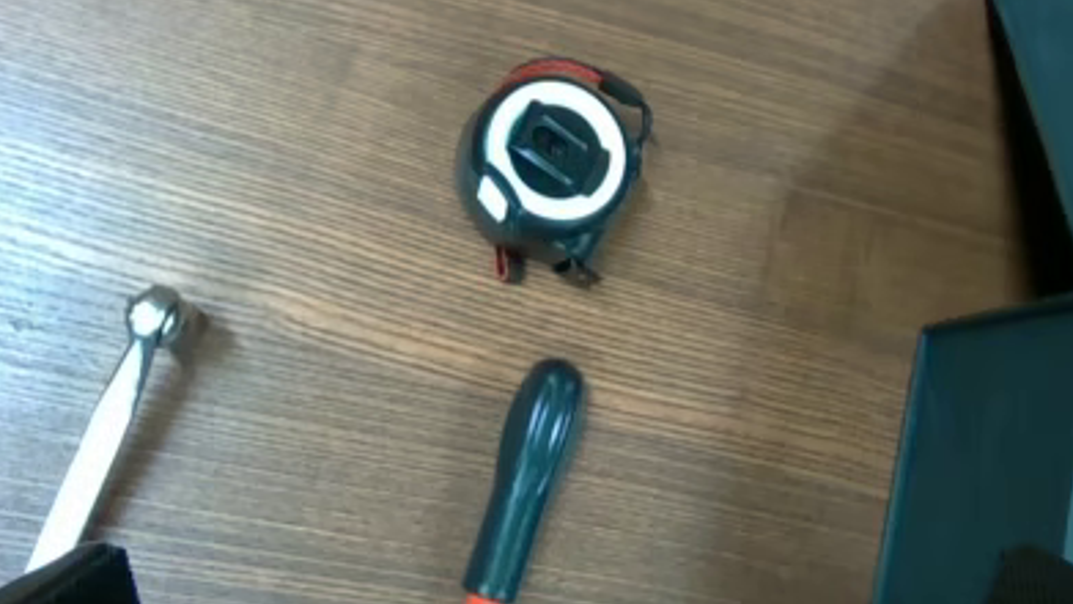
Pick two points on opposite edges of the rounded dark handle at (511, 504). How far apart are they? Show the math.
True span ≈ 7.5 cm
Opposite edges: (477, 594), (566, 364)
Span in the image = sqrt((566 - 477)^2 + (594 - 364)^2) = 247 px
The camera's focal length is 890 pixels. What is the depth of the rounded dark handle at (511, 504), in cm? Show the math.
Distance from the camera = focal length * true span / span in the image = 890 * 7.5 / 247 = 27.0 cm
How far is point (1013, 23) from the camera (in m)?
0.35
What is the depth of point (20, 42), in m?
0.28
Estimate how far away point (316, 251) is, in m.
0.29
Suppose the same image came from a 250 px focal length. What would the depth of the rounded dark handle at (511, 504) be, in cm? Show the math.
Distance from the camera = focal length * true span / span in the image = 250 * 7.5 / 247 = 7.6 cm
